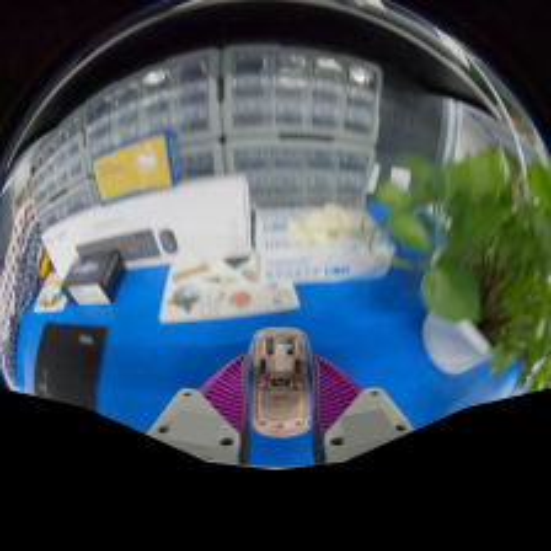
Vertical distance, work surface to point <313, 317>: 0 mm
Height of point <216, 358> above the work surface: 0 mm
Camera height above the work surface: 244 mm
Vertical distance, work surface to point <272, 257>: 57 mm
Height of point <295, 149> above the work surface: 178 mm
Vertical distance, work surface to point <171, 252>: 28 mm
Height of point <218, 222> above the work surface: 76 mm
